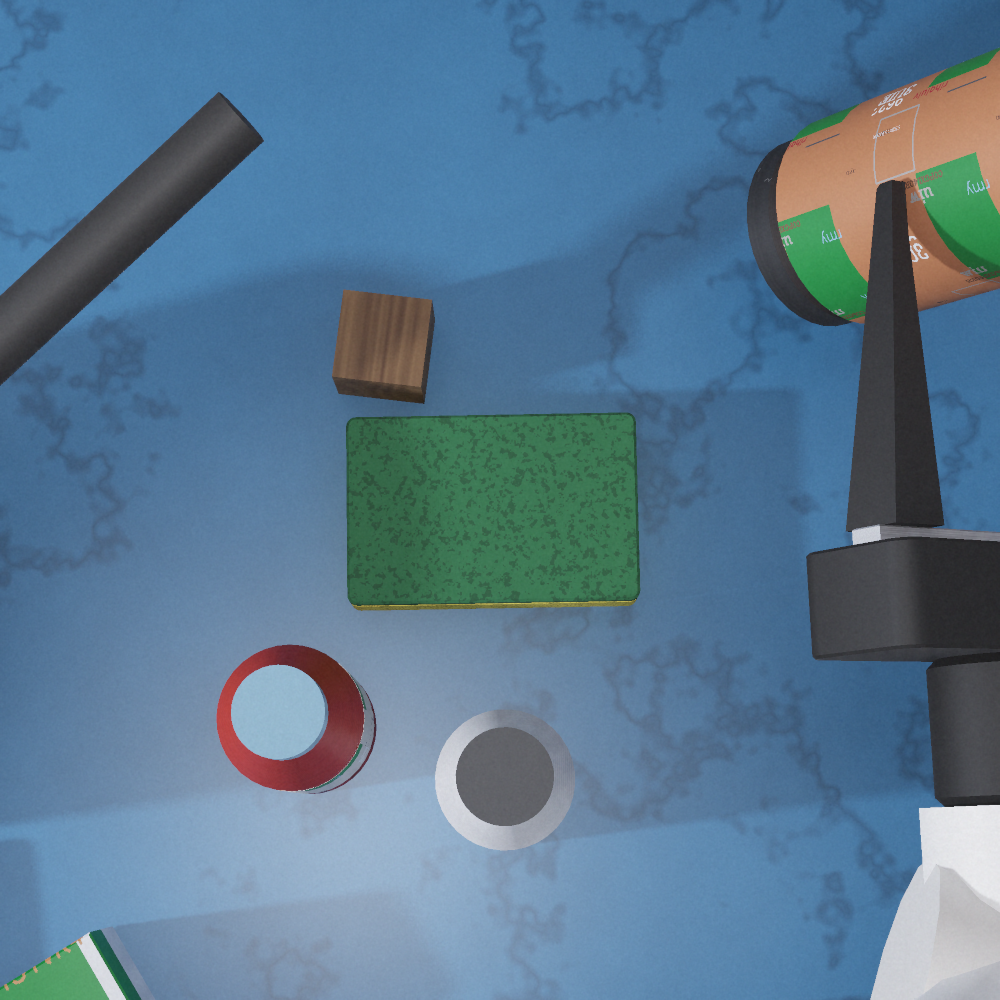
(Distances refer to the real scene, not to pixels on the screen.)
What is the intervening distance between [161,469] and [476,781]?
224 mm

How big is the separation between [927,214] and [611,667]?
0.217 m

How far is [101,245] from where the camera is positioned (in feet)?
2.398

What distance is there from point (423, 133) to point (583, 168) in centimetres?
6.3

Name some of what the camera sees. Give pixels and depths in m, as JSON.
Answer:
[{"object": "block", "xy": [383, 346], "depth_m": 0.808}, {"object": "jar", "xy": [844, 174], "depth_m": 0.726}]

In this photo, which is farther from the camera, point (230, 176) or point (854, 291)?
point (230, 176)

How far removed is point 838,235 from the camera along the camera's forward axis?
731 mm

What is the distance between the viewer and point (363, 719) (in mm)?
748

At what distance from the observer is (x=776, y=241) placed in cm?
75.8

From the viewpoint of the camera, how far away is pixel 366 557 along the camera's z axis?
0.804 meters

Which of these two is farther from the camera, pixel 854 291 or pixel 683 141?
pixel 683 141

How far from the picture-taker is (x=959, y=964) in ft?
2.139

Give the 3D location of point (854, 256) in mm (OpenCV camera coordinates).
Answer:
(117, -80, 731)

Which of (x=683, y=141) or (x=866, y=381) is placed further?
(x=683, y=141)

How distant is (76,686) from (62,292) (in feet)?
0.542

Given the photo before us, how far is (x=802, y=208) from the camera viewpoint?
741 mm

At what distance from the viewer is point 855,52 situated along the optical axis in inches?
33.78

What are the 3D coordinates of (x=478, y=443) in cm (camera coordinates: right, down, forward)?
(-0.8, -2.1, 81.0)
